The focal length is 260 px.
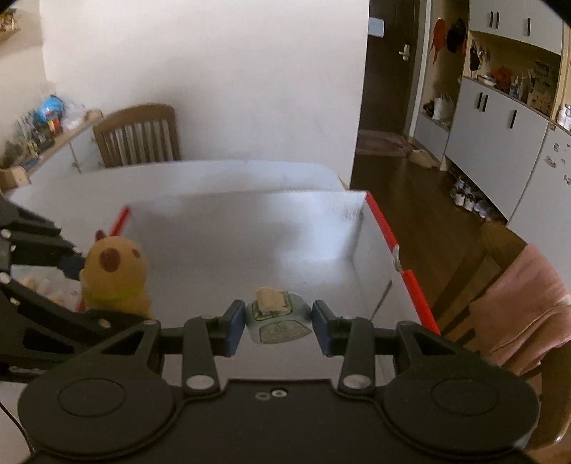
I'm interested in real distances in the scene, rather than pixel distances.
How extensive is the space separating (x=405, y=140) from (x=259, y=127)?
2106mm

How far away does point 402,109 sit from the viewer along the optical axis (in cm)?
241.5

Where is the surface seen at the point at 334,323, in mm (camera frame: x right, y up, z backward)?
(22, -31, -102)

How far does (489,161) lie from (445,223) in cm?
61.3

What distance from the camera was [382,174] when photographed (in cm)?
199.7

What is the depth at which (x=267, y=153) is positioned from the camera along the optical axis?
4.070ft

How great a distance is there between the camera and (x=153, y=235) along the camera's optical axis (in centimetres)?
29.2

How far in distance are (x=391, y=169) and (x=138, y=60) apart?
79.03 inches

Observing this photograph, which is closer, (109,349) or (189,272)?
(109,349)

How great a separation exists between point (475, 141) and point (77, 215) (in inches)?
91.99

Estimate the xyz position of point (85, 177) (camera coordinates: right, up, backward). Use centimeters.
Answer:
(-50.1, 17.1, -53.8)

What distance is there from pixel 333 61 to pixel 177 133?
0.79 metres

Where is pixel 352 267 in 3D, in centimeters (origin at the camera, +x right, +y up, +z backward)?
(9.3, -3.0, -33.2)

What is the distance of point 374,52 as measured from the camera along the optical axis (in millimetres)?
1990

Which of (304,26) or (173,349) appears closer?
(173,349)

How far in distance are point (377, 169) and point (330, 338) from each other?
2217 millimetres

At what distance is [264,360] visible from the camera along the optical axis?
247 millimetres

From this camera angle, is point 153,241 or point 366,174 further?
point 366,174

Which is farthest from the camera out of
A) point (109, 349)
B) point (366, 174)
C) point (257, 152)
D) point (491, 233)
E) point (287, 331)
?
point (366, 174)

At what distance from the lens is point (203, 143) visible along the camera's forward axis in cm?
118.1

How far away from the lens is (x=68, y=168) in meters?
0.81

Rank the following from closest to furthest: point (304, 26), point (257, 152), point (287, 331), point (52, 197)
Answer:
point (287, 331) < point (52, 197) < point (304, 26) < point (257, 152)

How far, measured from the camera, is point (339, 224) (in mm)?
303
